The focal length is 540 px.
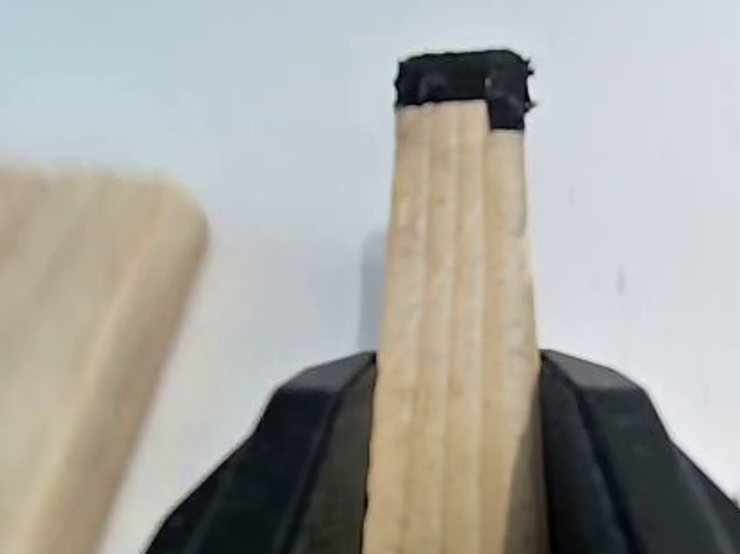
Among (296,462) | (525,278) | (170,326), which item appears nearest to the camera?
(296,462)

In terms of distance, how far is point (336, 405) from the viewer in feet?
0.245

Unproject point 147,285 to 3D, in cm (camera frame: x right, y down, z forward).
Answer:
(-5.3, 0.3, 14.1)

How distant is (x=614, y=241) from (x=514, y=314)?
2.79 inches

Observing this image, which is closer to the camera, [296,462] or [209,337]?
[296,462]

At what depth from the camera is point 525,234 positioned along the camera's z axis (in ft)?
0.342

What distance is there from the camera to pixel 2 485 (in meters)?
0.111

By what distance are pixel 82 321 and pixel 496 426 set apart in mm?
102

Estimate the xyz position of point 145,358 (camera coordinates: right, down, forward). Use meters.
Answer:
(-0.052, 0.020, 0.134)

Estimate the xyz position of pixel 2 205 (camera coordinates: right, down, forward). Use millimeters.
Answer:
(-98, -18, 165)

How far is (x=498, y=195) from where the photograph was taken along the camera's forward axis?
110 mm

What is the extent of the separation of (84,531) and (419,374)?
79mm

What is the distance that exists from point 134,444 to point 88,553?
2.4 centimetres

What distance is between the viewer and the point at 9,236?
0.514 feet

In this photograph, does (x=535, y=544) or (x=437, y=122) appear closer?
(x=535, y=544)

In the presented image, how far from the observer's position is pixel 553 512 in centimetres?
7.4

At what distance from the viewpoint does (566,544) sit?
0.220 feet

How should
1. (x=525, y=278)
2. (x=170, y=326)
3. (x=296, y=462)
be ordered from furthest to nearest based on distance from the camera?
(x=170, y=326) > (x=525, y=278) > (x=296, y=462)

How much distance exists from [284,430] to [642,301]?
0.104m

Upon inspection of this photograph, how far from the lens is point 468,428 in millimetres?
83

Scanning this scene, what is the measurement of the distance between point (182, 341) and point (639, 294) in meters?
0.121

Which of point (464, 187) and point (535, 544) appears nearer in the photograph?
point (535, 544)

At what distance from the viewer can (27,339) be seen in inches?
5.27
